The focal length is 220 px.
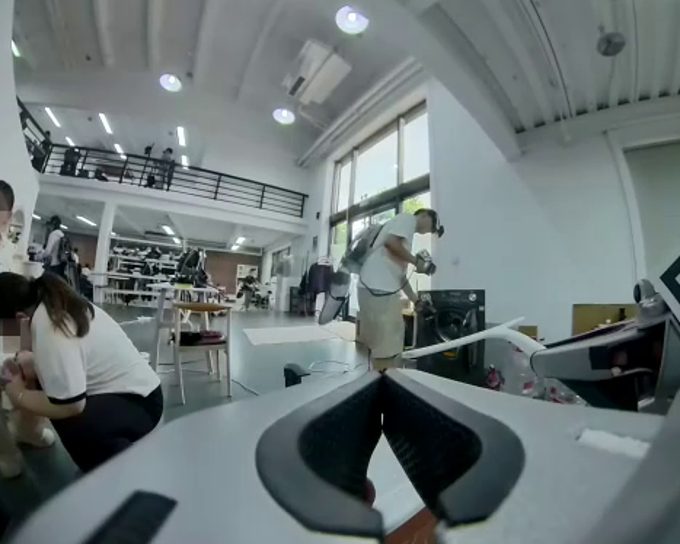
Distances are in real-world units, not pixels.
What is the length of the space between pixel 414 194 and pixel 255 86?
4.692 meters

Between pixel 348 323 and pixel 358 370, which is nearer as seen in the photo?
pixel 358 370

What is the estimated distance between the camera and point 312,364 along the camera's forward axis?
7.540ft

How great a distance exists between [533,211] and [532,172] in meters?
0.457

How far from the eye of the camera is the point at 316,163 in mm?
5975

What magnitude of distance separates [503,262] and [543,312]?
68.9 centimetres

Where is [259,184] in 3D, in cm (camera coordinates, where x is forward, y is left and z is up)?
(563.3, 219.5, 230.8)

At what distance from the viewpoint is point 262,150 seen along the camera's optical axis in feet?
18.189

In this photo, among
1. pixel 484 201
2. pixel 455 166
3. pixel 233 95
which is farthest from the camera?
pixel 233 95

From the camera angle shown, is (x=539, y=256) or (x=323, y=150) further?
(x=323, y=150)

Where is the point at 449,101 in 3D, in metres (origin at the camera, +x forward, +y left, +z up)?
(2.520, -1.557, 2.621)

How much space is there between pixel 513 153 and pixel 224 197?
598.5cm

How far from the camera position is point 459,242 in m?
2.461

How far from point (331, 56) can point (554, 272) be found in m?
5.022

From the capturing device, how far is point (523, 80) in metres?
1.065

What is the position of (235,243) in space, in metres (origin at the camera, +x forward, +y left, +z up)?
(6.148, 2.993, 0.773)

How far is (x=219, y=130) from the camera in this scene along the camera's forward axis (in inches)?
193.99

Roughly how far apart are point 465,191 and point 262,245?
568.5 centimetres

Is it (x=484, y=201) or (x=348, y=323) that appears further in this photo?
(x=348, y=323)

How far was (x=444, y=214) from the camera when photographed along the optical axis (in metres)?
2.640

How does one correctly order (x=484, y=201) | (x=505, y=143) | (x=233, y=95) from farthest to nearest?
(x=233, y=95) > (x=484, y=201) > (x=505, y=143)

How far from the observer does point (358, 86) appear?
4019mm

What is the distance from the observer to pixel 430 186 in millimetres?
3033
